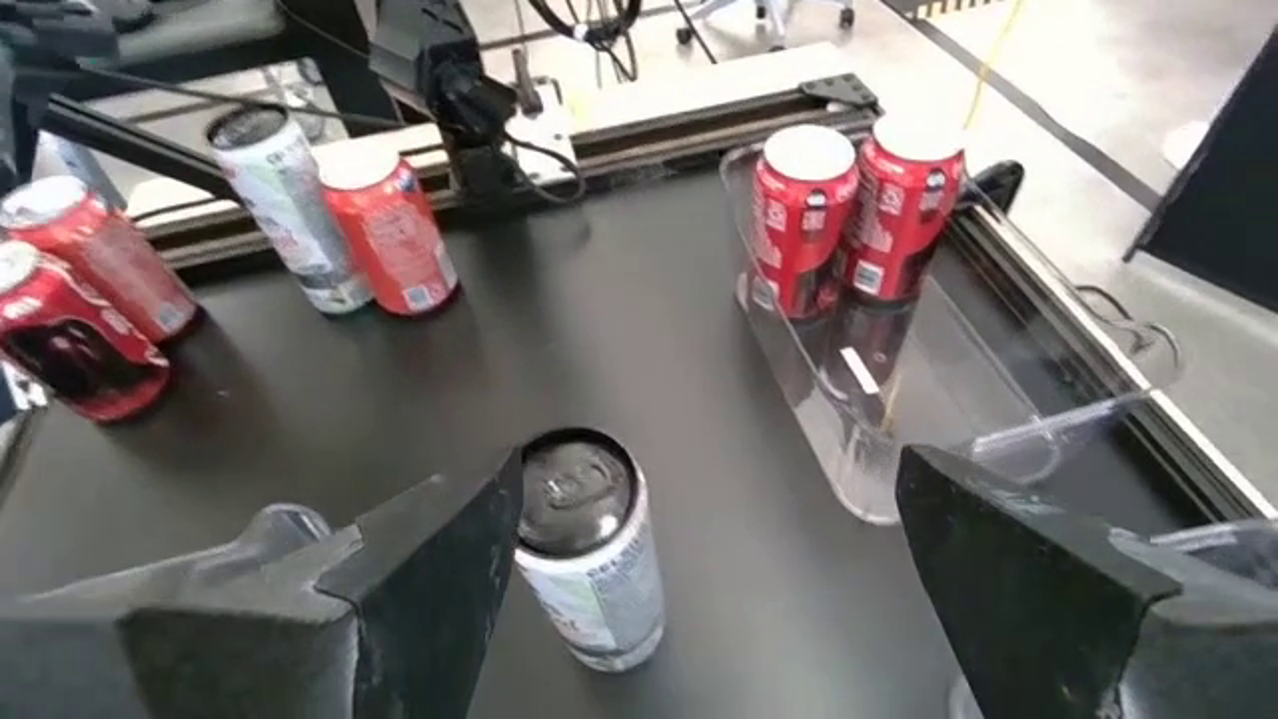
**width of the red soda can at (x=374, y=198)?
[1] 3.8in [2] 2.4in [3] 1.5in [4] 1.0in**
[2]

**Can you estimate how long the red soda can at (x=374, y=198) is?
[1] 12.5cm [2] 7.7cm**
[1]

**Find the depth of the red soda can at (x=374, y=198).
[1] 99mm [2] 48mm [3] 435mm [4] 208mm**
[3]

